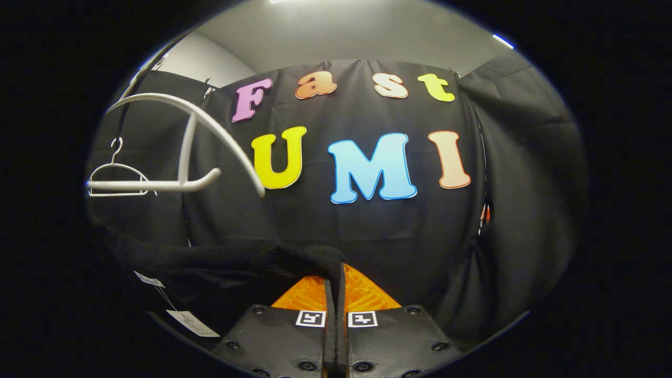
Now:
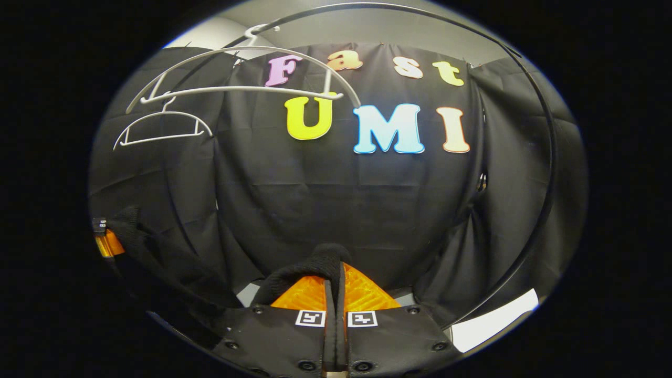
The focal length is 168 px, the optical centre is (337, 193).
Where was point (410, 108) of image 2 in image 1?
[396, 140]
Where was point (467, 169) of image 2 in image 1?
[468, 206]
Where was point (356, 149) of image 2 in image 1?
[333, 198]
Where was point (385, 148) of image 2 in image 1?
[368, 195]
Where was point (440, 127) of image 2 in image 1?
[434, 158]
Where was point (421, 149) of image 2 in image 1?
[412, 192]
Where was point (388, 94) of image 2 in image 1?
[368, 122]
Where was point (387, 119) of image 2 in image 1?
[369, 157]
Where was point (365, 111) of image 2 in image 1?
[342, 148]
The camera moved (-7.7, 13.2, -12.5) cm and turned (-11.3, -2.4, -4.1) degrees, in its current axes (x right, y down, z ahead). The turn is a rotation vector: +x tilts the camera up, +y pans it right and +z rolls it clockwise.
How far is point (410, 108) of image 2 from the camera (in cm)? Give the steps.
Match in image 1: (396, 140)
Lens distortion: too large to triangulate
Estimated depth ~ 70.0 cm
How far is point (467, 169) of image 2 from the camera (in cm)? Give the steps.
Match in image 1: (468, 206)
Lens distortion: too large to triangulate
Estimated depth ~ 69.4 cm
